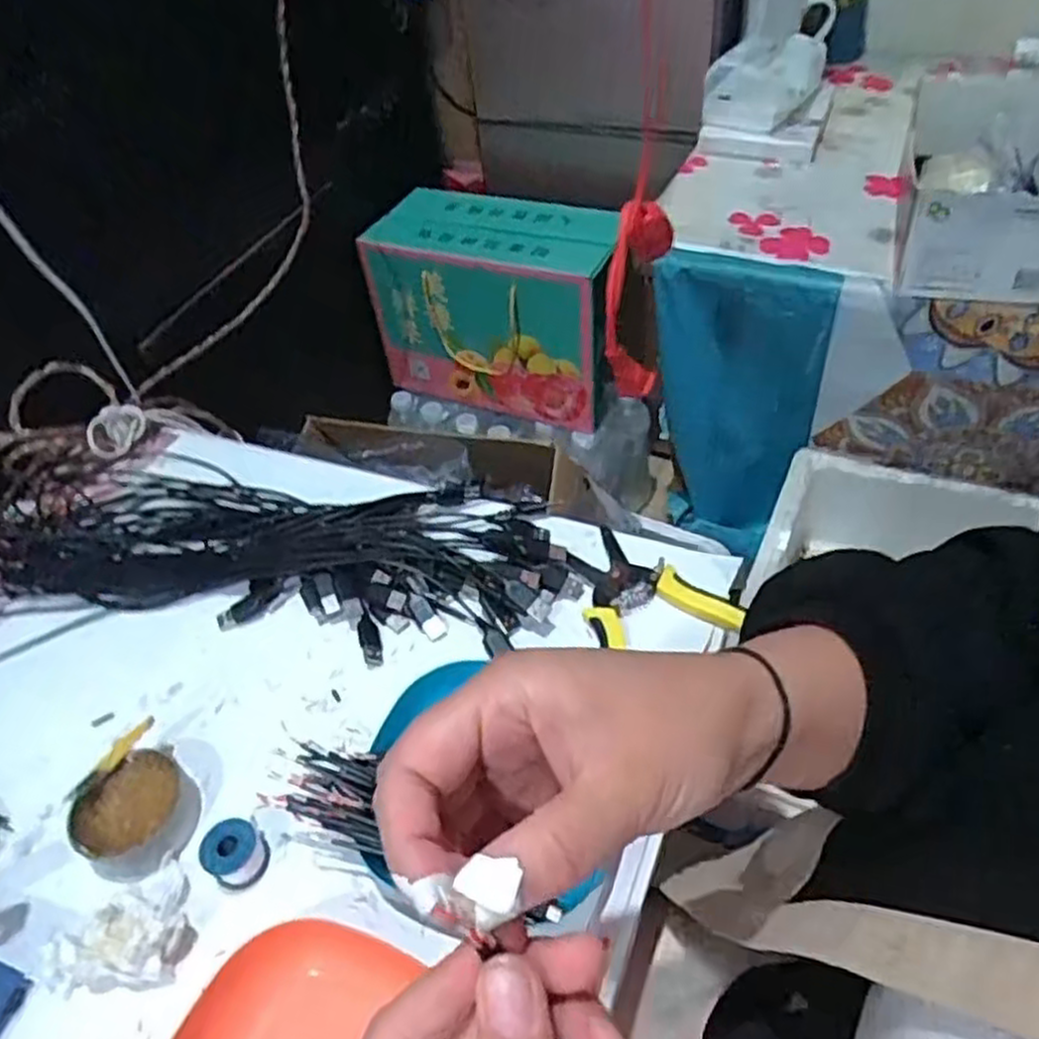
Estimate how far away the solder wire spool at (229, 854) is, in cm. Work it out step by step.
Endpoints: (234, 817), (234, 891)
Real size ≈ 4.0 cm
Apparent size = 891 - 817 = 74 px
Focal length ≈ 780 px
Distance from the camera = focal length · real size / apparent size = 780 · 4.0 / 74 = 42.2 cm
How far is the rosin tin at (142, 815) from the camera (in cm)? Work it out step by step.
Endpoints: (78, 854), (193, 779)
Real size ≈ 7.9 cm
Apparent size = √((193 - 78)² + (854 - 779)²) = 137 px
Distance from the camera = focal length · real size / apparent size = 780 · 7.9 / 137 = 45.0 cm
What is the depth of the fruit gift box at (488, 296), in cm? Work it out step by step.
Endpoints: (357, 250), (613, 250)
Real size ≈ 35.5 cm
Apparent size = 613 - 357 = 256 px
Distance from the camera = focal length · real size / apparent size = 780 · 35.5 / 256 = 108.2 cm
